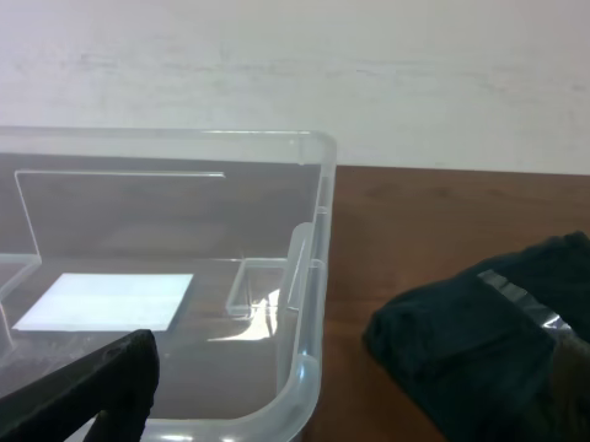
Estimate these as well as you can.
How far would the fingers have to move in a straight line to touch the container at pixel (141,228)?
345 mm
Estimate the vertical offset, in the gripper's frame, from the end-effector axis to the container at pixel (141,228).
down: 93 mm
